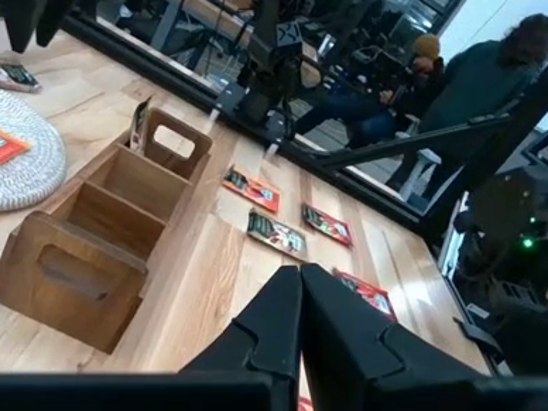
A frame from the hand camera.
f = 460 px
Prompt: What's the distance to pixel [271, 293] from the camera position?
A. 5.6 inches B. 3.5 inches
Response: B. 3.5 inches

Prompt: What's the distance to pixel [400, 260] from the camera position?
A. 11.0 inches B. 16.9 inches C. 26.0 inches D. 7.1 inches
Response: C. 26.0 inches

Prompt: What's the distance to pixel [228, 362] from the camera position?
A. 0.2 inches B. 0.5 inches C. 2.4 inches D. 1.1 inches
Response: C. 2.4 inches

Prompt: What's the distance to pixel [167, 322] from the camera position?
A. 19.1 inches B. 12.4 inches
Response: B. 12.4 inches

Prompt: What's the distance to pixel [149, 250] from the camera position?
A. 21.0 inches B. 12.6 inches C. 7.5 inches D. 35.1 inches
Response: B. 12.6 inches

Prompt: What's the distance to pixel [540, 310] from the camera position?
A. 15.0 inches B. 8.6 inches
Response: A. 15.0 inches

